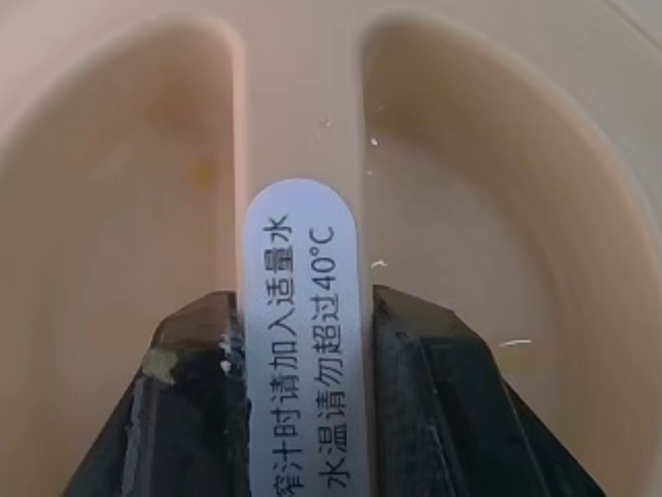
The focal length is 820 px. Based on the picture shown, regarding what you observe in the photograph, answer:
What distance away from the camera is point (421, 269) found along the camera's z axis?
0.404 feet

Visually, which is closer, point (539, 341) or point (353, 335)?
point (353, 335)

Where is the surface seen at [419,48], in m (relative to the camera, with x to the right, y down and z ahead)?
(0.012, -0.027, 0.113)

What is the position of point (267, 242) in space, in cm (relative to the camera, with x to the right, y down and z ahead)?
(-0.8, -0.1, 9.6)

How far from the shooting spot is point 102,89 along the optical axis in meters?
0.11

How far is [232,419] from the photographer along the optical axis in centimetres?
7.6

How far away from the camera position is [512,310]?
0.12 metres

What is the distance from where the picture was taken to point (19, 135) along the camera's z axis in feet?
0.33

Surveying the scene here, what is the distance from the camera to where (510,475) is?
6.8cm

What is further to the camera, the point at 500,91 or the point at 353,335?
the point at 500,91

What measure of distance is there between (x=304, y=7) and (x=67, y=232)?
46 millimetres

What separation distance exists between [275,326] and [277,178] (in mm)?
19

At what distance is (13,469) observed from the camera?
0.10m

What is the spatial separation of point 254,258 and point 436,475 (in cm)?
3.6

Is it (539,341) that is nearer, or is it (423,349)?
(423,349)

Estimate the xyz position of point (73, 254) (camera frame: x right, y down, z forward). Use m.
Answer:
(-0.037, 0.001, 0.115)

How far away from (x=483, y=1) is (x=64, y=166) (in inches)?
2.42

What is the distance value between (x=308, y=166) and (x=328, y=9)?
2.3 centimetres

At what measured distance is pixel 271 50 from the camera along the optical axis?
105mm

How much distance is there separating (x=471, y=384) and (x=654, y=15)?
6.6 centimetres

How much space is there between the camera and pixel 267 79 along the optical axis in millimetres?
104
